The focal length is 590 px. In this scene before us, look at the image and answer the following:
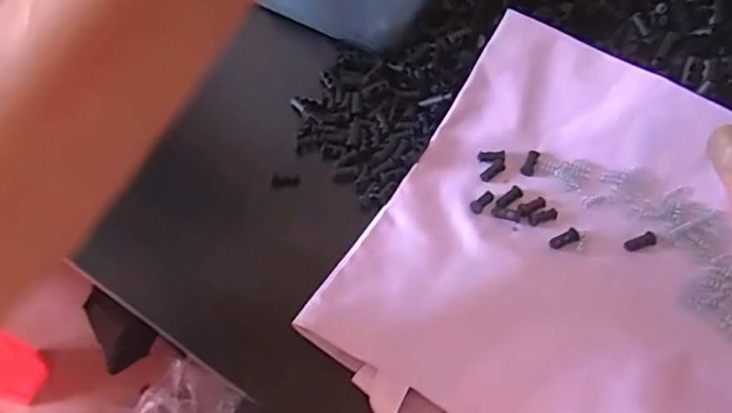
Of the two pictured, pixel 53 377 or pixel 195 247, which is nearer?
pixel 195 247

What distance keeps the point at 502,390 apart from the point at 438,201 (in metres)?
0.118

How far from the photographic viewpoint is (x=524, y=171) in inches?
14.28

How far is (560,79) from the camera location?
365 millimetres

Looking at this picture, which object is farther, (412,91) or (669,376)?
(412,91)

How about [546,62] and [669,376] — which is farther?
[546,62]

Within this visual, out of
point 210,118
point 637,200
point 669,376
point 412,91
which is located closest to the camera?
point 669,376

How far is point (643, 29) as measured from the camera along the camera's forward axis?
0.373 meters

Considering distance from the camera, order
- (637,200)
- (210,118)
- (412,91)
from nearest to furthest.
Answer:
(637,200) < (412,91) < (210,118)

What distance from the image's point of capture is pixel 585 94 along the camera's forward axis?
0.362 meters

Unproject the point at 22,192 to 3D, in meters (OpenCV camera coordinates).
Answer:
(-0.128, -0.005, 0.218)

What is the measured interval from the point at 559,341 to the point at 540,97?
0.157 meters

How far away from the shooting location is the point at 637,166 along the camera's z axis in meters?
0.356

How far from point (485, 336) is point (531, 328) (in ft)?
0.078

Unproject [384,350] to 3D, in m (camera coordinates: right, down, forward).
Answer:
(0.009, 0.072, 0.294)

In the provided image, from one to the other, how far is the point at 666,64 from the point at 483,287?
186 mm

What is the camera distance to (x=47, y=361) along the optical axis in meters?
1.064

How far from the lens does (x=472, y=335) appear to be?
0.971 feet

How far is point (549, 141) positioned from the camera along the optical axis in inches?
14.41

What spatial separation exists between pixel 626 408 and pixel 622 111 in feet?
0.585

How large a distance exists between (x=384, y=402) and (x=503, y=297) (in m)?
0.083

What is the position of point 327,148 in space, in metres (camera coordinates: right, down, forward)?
(-0.025, -0.037, 0.374)

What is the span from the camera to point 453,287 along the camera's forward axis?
0.316 meters
